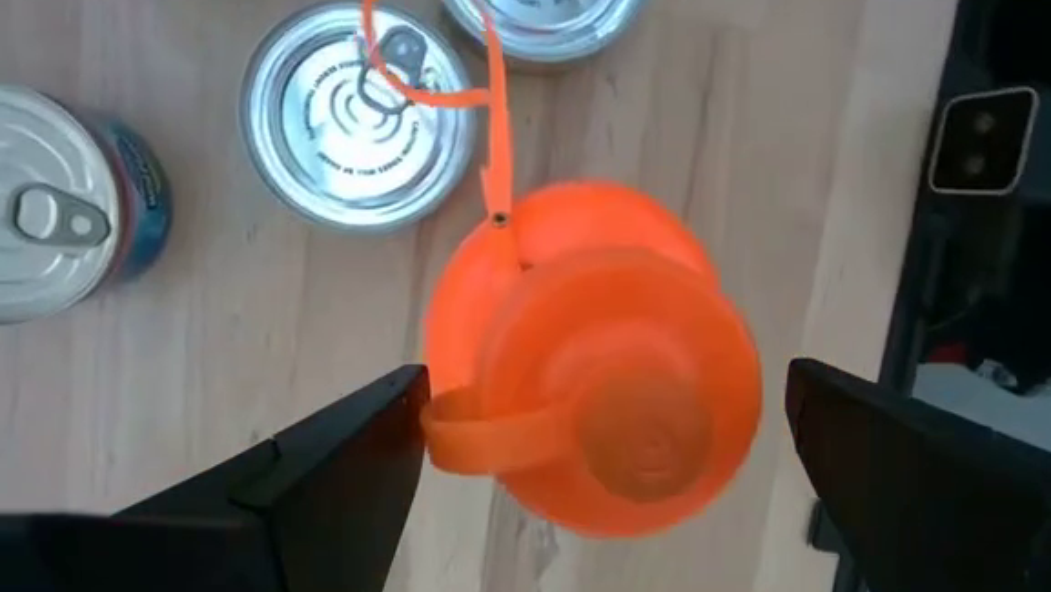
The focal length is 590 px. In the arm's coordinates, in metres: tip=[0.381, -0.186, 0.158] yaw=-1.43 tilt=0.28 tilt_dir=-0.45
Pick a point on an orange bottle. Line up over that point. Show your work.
Orange bottle: pixel (591, 377)
Spot straight below the gripper: (605, 379)
Offset right in the image ~ -0.009 m
Offset up in the image ~ 0.008 m
Image right, in the arm's axes = (cos(yaw), sin(yaw)) = (cos(-1.43), sin(-1.43)) = (0.140, -0.990)
Image up, in the arm's axes = (-sin(yaw), cos(yaw)) = (0.990, 0.140)
Move = offset right * image right + offset up * image up = -0.009 * (0.140, -0.990) + 0.008 * (0.990, 0.140) = (0.007, 0.010) m
Goal = tip + move = (0.381, -0.186) + (0.007, 0.010) = (0.388, -0.176) m
Distance to move = sqrt(0.007**2 + 0.010**2) = 0.012 m
Lined up before the move (within 0.02 m)? 0.012 < 0.02, so yes
